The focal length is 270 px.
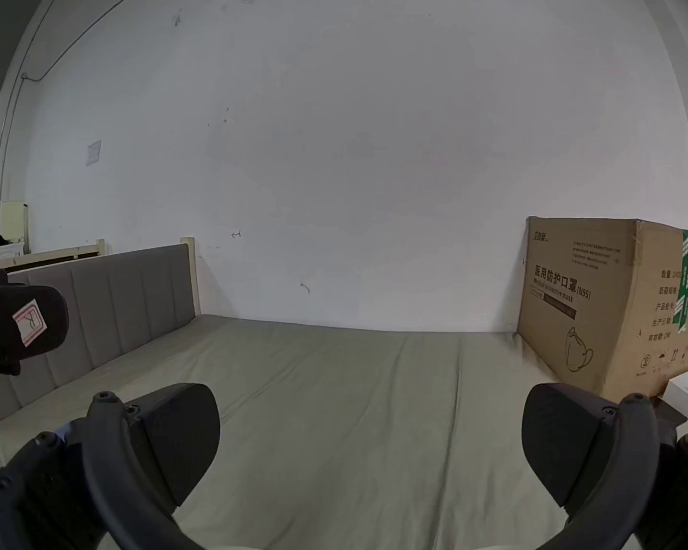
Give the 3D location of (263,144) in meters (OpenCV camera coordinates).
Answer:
(-0.364, -0.564, 1.075)

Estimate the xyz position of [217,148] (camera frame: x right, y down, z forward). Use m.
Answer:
(-0.615, -0.587, 1.119)

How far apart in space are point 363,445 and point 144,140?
1.799 meters

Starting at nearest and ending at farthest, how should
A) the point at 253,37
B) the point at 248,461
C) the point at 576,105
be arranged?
1. the point at 248,461
2. the point at 576,105
3. the point at 253,37

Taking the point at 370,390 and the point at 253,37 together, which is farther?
the point at 253,37

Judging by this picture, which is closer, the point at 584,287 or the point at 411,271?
the point at 584,287

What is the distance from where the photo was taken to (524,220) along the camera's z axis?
93.0cm

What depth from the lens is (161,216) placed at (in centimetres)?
125.2

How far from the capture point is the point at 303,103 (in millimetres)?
1006

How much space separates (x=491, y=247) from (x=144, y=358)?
1.375 metres

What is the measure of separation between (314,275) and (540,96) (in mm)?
1278

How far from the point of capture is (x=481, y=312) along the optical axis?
1.039m

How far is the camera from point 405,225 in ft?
3.383

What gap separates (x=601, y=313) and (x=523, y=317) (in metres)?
0.502

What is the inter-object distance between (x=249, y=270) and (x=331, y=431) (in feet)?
2.795

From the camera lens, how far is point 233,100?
105.8cm

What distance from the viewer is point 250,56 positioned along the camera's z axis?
39.33 inches

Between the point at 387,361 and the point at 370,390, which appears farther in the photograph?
the point at 387,361

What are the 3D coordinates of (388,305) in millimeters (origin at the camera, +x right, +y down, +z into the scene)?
(184, 128, 1107)

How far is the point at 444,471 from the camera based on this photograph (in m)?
0.401

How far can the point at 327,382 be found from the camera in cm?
73.7

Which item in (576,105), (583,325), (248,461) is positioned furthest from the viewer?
(576,105)

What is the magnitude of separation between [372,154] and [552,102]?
2.835 ft
